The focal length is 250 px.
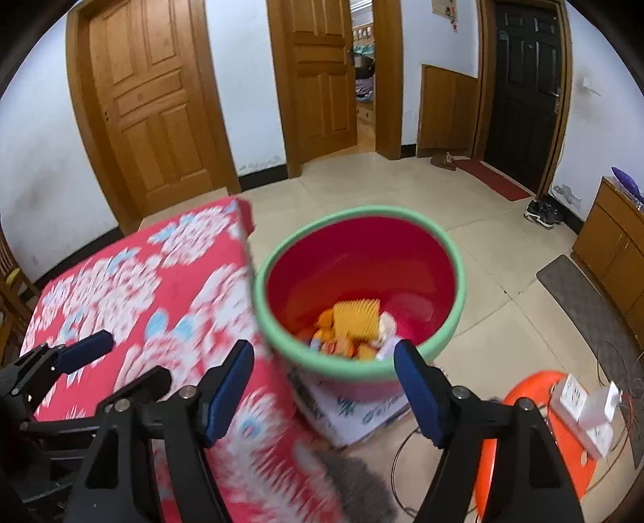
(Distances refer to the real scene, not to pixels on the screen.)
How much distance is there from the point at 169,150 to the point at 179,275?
1.677 meters

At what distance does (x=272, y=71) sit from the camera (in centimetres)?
109.0

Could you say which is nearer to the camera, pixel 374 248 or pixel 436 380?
pixel 436 380

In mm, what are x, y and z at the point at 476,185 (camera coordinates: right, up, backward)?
(1194, 732, -1541)

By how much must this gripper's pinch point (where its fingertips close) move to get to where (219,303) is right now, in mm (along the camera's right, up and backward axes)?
(-106, 12, -107)

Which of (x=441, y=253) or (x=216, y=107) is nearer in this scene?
(x=441, y=253)

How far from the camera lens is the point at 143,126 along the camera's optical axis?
1.116 meters

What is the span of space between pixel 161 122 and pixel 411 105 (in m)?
1.899

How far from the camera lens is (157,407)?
0.211ft

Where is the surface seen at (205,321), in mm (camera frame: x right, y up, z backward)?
(-115, -41, -222)

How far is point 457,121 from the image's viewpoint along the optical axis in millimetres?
1695

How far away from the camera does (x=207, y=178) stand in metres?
1.597

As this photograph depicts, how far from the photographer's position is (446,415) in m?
0.065

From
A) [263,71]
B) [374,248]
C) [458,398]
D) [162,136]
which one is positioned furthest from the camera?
[162,136]

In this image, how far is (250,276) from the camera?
0.908 feet

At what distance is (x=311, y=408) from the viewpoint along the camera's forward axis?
0.405 metres

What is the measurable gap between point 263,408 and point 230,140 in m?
1.626

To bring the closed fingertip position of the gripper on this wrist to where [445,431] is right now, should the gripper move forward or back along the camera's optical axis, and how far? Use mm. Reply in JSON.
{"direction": "back", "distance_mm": 70}

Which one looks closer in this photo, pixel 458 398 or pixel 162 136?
pixel 458 398

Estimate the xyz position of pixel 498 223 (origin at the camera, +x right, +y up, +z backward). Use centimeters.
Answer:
(107.1, 34.3, -120.1)

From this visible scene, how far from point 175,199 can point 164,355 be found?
6.085 feet

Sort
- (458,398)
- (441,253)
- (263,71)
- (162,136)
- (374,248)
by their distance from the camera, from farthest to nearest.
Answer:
(162,136)
(263,71)
(374,248)
(441,253)
(458,398)

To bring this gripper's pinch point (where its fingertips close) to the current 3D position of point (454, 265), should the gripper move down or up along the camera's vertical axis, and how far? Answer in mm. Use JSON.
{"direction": "up", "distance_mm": 53}

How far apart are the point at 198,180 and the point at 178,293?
171.4cm

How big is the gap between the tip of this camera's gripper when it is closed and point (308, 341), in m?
0.329

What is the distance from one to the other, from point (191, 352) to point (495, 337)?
937 millimetres

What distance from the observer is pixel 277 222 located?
1309mm
